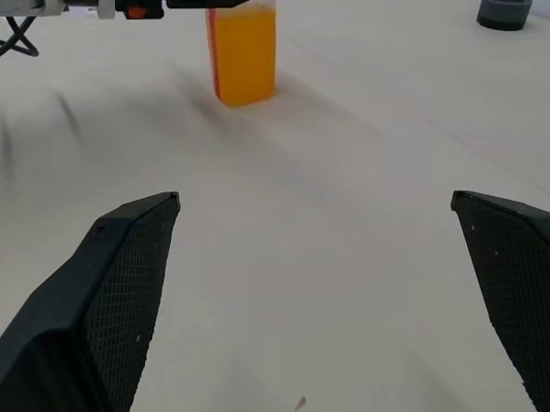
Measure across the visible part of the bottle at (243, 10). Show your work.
Actual size ≈ 5.9 cm
Edge pixels: (207, 12), (275, 10)
Apparent size = sqrt((275 - 207)^2 + (12 - 10)^2) = 68 px
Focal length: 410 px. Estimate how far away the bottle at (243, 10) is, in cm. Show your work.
Depth = focal length * actual size / apparent size = 410 * 5.9 / 68 = 35.6 cm
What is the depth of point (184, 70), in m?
0.460
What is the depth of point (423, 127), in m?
0.370
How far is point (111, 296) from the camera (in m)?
0.065
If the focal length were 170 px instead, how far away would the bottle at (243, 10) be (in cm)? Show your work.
Depth = focal length * actual size / apparent size = 170 * 5.9 / 68 = 14.8 cm
